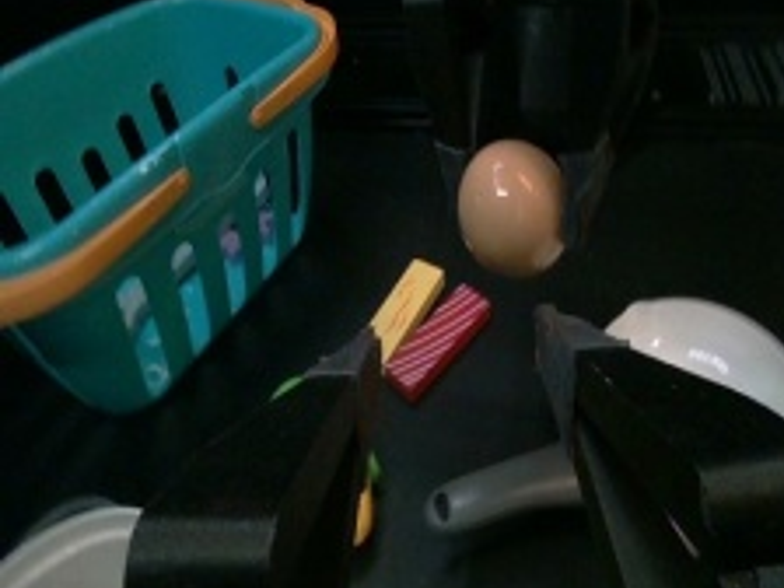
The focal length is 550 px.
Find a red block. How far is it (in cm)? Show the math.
Location: (463, 313)
Edges: (396, 387), (481, 294)
Span in the image = sqrt((481 - 396)^2 + (387 - 294)^2) = 126 px
Actual span: about 7.9 cm
Distance = focal length * actual span / span in the image = 550 * 7.9 / 126 = 34.5 cm
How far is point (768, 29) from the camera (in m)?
0.582
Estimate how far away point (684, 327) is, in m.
0.328
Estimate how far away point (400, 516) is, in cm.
29.8
